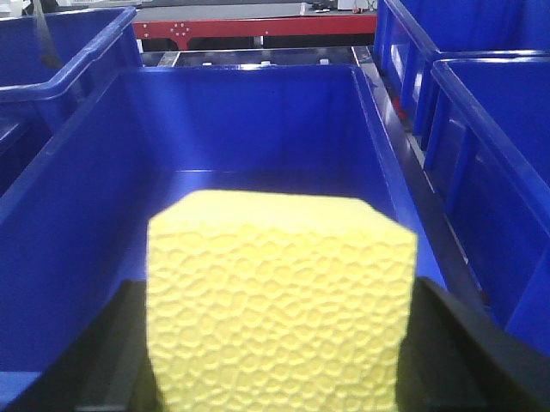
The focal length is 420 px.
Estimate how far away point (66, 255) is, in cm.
44.5
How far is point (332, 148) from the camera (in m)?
0.65
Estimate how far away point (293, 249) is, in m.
0.08
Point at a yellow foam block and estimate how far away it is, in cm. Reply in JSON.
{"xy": [279, 292], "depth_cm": 8.3}
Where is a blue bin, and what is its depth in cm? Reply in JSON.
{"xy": [167, 133], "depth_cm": 65.2}
